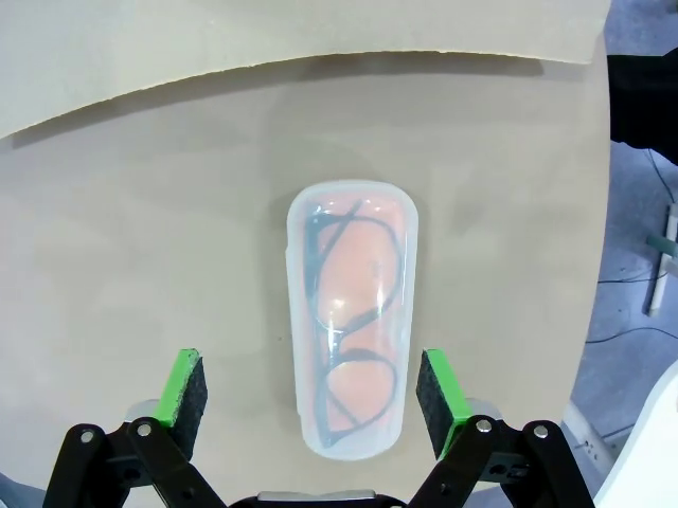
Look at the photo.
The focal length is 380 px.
Tell me the distance from the viewpoint to the case at (355, 315). (in inches)
8.5
What's the grasp width for the case at (355, 315) (inches)?
2.7
